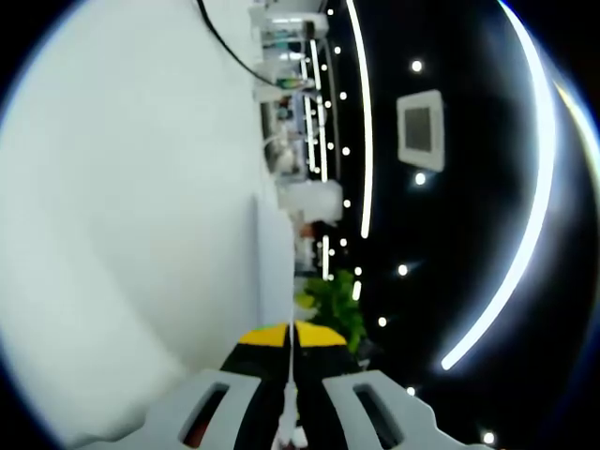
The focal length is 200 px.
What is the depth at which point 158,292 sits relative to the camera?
61 mm

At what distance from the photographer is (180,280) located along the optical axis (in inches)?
3.12

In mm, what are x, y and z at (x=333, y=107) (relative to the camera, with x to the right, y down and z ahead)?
(1030, -3596, 4881)

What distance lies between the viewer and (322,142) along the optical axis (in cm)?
553.1

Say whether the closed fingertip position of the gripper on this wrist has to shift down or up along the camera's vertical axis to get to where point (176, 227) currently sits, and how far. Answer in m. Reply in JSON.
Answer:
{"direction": "up", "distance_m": 0.053}

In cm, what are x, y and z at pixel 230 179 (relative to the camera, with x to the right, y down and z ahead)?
(-6.7, -5.2, 18.6)

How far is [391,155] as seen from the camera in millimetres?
3186

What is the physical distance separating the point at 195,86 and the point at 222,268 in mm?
134

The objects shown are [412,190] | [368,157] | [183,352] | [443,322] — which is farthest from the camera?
[368,157]

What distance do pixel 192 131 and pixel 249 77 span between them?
36.7 cm

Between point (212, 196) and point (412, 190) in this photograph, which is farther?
point (412, 190)

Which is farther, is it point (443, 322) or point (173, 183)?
point (443, 322)

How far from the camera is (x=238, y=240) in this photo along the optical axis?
0.655 feet

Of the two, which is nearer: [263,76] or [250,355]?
[250,355]

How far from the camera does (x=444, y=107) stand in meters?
1.488

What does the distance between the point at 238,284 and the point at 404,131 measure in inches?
121.23

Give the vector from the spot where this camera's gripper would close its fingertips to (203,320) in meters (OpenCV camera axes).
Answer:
(-0.050, -0.002, -0.029)

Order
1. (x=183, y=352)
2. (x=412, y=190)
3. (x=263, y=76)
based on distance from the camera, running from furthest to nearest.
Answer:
(x=412, y=190) → (x=263, y=76) → (x=183, y=352)

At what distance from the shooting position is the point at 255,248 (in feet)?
0.953

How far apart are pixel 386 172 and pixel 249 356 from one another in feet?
13.116

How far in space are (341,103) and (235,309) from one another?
6.176 metres

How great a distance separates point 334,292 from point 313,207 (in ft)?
17.409

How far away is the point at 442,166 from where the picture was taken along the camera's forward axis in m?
1.769

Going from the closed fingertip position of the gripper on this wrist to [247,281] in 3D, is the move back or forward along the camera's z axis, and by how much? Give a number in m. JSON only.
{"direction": "forward", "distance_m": 0.094}

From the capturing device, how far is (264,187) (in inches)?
20.72

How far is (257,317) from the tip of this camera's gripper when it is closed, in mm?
132

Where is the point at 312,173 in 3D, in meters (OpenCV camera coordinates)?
(0.460, -1.774, 5.889)
